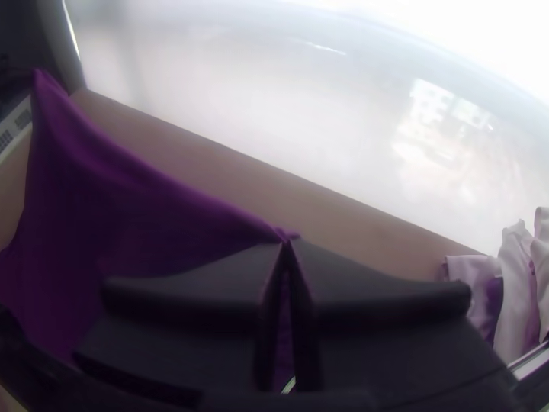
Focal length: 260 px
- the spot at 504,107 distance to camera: 24.6 cm.
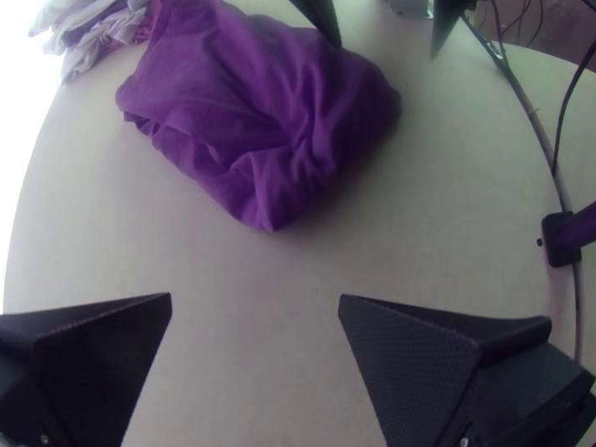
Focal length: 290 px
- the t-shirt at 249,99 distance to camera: 21.4 cm.
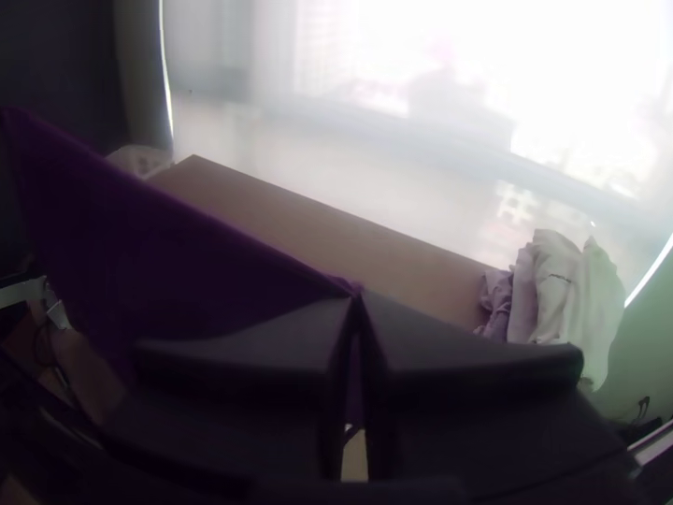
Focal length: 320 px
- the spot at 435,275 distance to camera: 69.0 cm.
